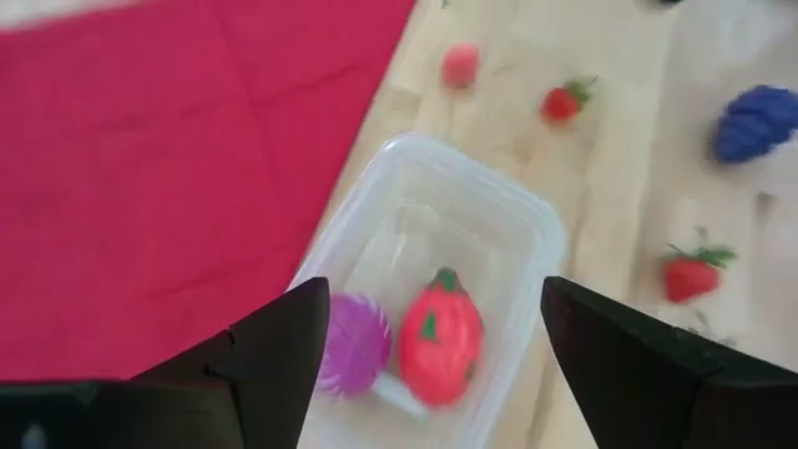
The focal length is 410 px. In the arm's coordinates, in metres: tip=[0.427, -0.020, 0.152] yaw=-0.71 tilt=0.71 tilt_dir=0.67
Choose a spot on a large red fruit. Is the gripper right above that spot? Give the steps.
Large red fruit: at (442, 332)
Spot straight below the gripper: (386, 336)
Error right in the image ≈ 0.028 m
Error up in the image ≈ 0.001 m
Image right, in the arm's axes = (cos(yaw), sin(yaw)) = (cos(-0.71), sin(-0.71)) = (0.758, -0.652)
Image up, in the arm's axes = (-sin(yaw), cos(yaw)) = (0.652, 0.758)
Move = error right × image right + error up × image up = 0.028 × (0.758, -0.652) + 0.001 × (0.652, 0.758) = (0.022, -0.017) m
Goal = tip + move = (0.427, -0.020) + (0.022, -0.017) = (0.449, -0.037) m
Distance to move = √(0.022² + (-0.017)²) = 0.028 m
Lined up (within 0.02 m)? 0.028 ≥ 0.02, so no
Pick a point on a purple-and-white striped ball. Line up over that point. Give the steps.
Purple-and-white striped ball: at (358, 329)
Spot straight below the gripper: (386, 336)
Error right in the image ≈ -0.016 m
Error up in the image ≈ 0.002 m
Image right, in the arm's axes = (cos(yaw), sin(yaw)) = (cos(-0.71), sin(-0.71)) = (0.758, -0.652)
Image up, in the arm's axes = (-sin(yaw), cos(yaw)) = (0.652, 0.758)
Move = error right × image right + error up × image up = -0.016 × (0.758, -0.652) + 0.002 × (0.652, 0.758) = (-0.011, 0.012) m
Goal = tip + move = (0.427, -0.020) + (-0.011, 0.012) = (0.416, -0.008) m
Distance to move = √((-0.011)² + 0.012²) = 0.016 m
Lined up already (within 0.02 m)? 0.016 < 0.02, so yes
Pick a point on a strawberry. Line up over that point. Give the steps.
Strawberry: at (691, 273)
Spot straight below the gripper: (386, 336)
Error right in the image ≈ 0.208 m
Error up in the image ≈ 0.043 m
Image right, in the arm's axes = (cos(yaw), sin(yaw)) = (cos(-0.71), sin(-0.71)) = (0.758, -0.652)
Image up, in the arm's axes = (-sin(yaw), cos(yaw)) = (0.652, 0.758)
Move = error right × image right + error up × image up = 0.208 × (0.758, -0.652) + 0.043 × (0.652, 0.758) = (0.186, -0.103) m
Goal = tip + move = (0.427, -0.020) + (0.186, -0.103) = (0.613, -0.123) m
Distance to move = √(0.186² + (-0.103)²) = 0.213 m
Lined up already (within 0.02 m)? 0.213 ≥ 0.02, so no
